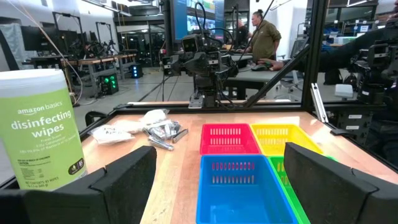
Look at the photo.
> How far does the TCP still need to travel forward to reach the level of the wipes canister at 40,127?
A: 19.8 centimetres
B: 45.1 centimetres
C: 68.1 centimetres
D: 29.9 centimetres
A
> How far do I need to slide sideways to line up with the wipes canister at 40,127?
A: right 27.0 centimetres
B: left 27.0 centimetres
B
